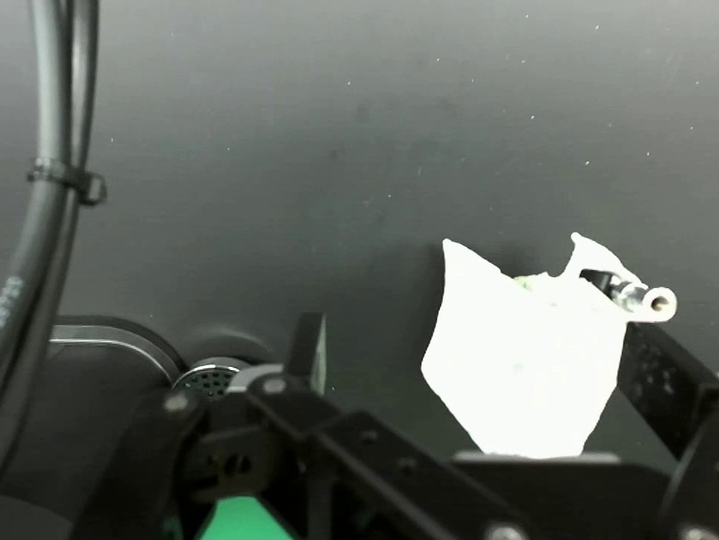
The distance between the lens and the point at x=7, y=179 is 429 millimeters.
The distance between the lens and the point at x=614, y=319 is 284 millimeters.
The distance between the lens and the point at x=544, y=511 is 84 millimeters.
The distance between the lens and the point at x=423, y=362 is 482 millimeters.
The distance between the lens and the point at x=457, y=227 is 436 millimeters.
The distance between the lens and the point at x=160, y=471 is 89 millimeters.
